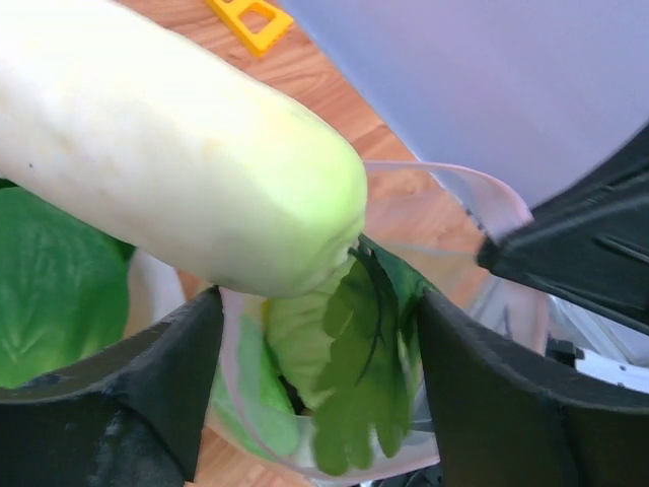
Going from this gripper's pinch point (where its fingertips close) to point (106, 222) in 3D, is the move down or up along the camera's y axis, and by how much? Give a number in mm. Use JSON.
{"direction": "up", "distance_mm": 25}

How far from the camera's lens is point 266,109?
0.384ft

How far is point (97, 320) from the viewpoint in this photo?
235mm

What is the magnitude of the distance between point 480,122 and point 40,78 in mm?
618

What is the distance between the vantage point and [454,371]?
11.1 centimetres

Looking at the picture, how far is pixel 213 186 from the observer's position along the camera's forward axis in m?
0.111

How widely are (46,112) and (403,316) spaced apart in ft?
0.383

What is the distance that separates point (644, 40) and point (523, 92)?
0.136m

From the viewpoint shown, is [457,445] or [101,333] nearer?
[457,445]

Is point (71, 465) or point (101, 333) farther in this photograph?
point (101, 333)

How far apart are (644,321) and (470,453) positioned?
0.335 ft

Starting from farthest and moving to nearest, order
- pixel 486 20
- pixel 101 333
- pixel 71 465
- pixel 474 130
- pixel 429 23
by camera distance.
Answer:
pixel 474 130
pixel 429 23
pixel 486 20
pixel 101 333
pixel 71 465

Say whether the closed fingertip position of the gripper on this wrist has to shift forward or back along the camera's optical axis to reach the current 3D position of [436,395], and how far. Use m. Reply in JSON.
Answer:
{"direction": "back", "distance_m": 0.021}

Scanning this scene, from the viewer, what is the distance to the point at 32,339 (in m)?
0.221

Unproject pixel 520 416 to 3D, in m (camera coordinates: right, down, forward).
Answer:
(0.034, 0.030, 0.075)

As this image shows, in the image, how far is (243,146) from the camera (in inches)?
4.34

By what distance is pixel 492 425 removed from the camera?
0.087 metres

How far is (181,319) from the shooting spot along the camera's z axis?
111 mm

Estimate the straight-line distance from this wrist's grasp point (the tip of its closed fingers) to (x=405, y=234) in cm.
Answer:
43.8

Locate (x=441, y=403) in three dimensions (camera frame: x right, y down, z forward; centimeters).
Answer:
(3.3, 4.5, 12.3)

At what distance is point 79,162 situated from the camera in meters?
0.114

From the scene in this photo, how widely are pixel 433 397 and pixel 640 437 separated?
0.087 meters

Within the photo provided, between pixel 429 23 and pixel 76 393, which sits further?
pixel 429 23

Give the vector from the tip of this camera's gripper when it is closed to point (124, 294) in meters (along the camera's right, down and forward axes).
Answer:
(-0.108, 0.009, 0.089)

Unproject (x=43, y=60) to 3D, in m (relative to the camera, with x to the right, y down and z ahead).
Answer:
(-0.071, -0.046, 0.110)

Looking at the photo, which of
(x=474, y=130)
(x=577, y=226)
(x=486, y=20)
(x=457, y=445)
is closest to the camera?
(x=457, y=445)

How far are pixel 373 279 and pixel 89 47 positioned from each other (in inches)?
4.01
